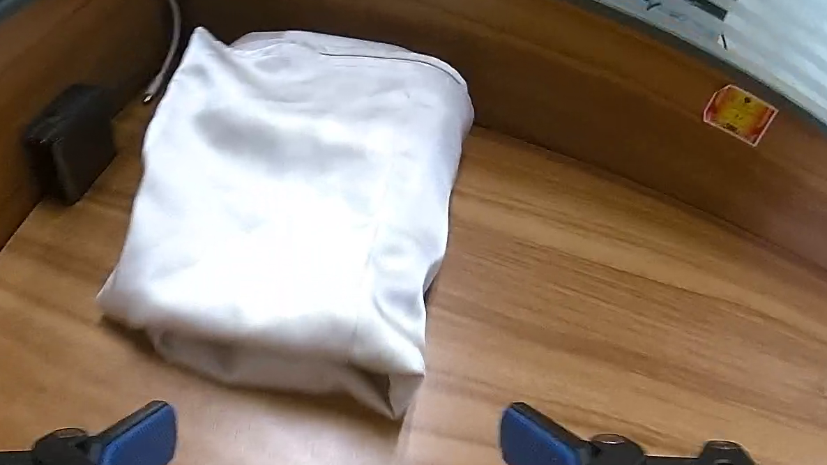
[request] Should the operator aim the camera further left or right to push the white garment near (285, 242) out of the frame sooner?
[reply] right
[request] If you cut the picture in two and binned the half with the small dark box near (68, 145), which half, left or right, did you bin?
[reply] left
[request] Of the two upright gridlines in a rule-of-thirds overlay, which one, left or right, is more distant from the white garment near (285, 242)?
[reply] right
